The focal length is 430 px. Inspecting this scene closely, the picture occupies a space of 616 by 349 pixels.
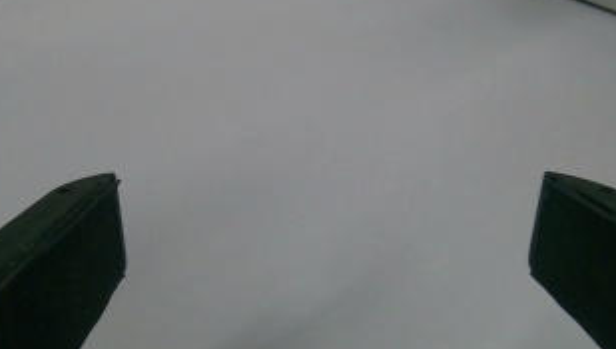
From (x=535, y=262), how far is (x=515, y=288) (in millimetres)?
76

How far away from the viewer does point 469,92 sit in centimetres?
25.6

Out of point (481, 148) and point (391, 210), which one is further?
point (481, 148)

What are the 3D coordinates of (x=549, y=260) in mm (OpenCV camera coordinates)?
(50, 18, 94)

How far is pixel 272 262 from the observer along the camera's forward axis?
162mm

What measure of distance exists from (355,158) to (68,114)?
14.6cm

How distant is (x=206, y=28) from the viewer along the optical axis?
0.933 ft

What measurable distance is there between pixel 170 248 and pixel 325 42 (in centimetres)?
17.9

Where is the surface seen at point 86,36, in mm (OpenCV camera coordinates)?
(-141, -88, 265)

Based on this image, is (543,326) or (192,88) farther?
(192,88)

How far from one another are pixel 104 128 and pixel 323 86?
0.393ft

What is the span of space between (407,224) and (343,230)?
0.027 metres

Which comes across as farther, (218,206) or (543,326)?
(218,206)

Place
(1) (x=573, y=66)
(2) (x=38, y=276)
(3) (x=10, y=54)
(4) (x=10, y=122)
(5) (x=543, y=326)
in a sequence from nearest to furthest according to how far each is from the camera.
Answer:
(2) (x=38, y=276)
(5) (x=543, y=326)
(4) (x=10, y=122)
(3) (x=10, y=54)
(1) (x=573, y=66)

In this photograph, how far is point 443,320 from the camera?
6.03 inches

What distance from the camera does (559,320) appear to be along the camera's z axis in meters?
0.158

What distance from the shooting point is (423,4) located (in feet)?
1.109

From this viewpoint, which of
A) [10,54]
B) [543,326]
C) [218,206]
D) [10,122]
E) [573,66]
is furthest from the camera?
[573,66]

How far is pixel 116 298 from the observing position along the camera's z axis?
0.477 ft

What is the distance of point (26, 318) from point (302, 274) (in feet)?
0.359

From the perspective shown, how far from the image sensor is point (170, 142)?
0.666 ft

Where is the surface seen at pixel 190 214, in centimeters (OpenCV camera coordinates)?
(-4.8, 1.6, 17.4)

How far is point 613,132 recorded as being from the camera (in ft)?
0.788
